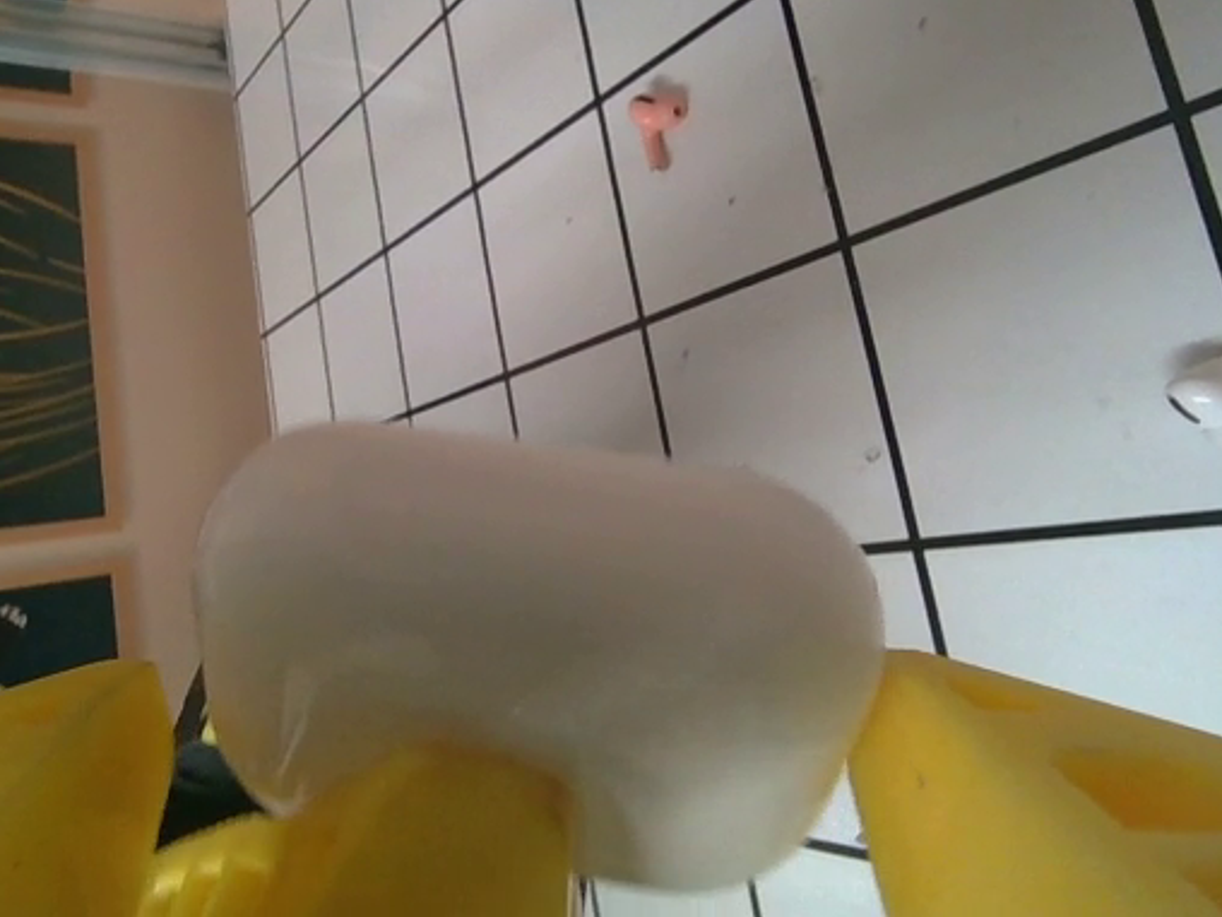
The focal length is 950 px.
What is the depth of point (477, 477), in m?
0.085
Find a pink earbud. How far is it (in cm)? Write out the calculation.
Position in the image: (660, 109)
Endpoints: (657, 87), (657, 169)
Span in the image = 169 - 87 = 82 px
Physical span ≈ 3.3 cm
Distance from the camera = focal length · physical span / span in the image = 950 · 3.3 / 82 = 38.2 cm
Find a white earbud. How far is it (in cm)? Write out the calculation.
Position in the image: (1215, 398)
Endpoints: (1211, 359), (1211, 436)
Span in the image = 436 - 359 = 77 px
Physical span ≈ 1.9 cm
Distance from the camera = focal length · physical span / span in the image = 950 · 1.9 / 77 = 23.4 cm
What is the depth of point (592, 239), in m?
0.421
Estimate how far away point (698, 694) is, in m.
0.080
